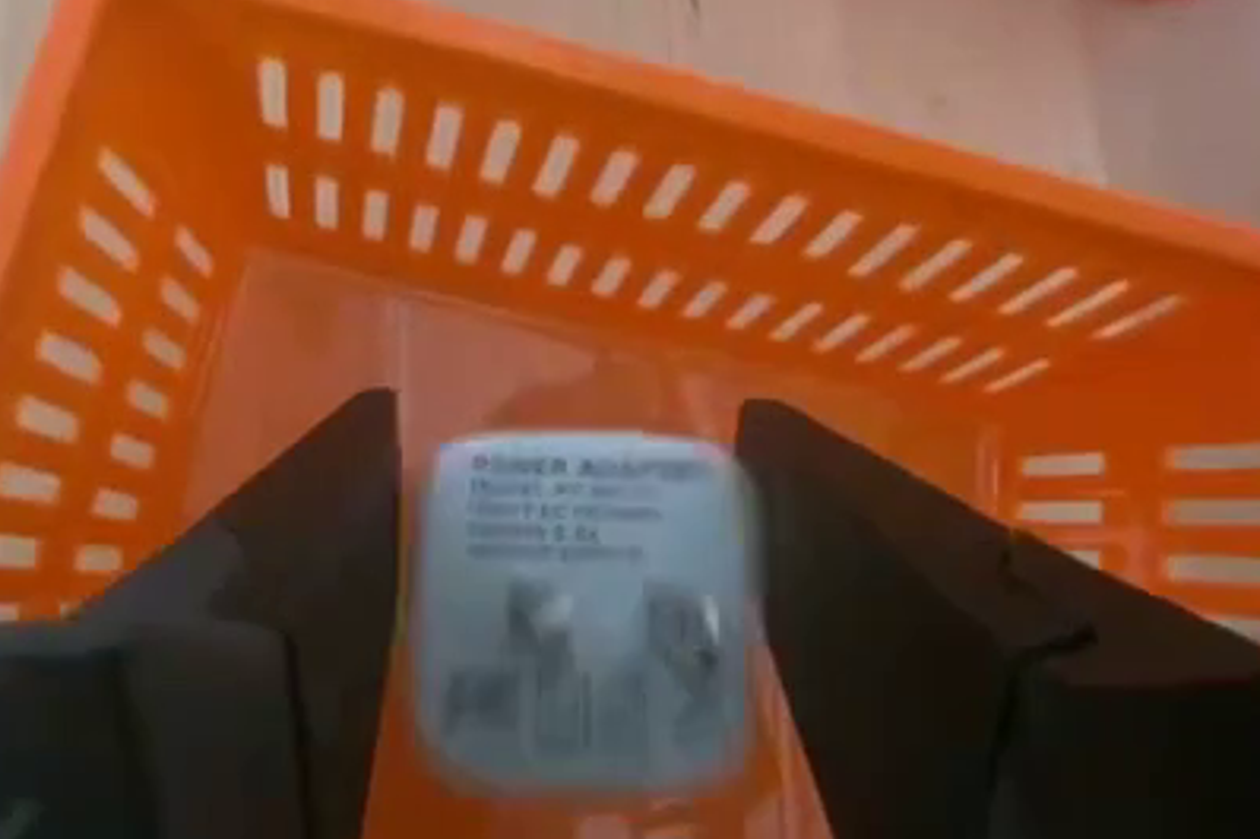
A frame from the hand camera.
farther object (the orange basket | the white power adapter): The orange basket.
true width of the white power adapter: 0.033 m.
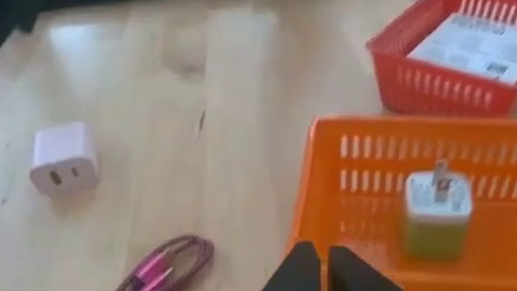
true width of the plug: 0.033 m.
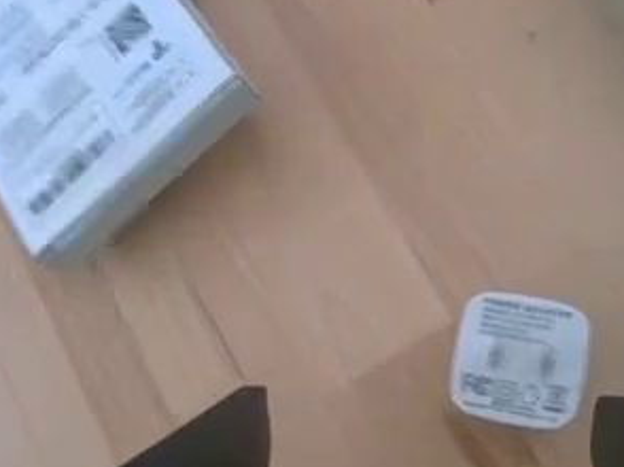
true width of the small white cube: 0.032 m.
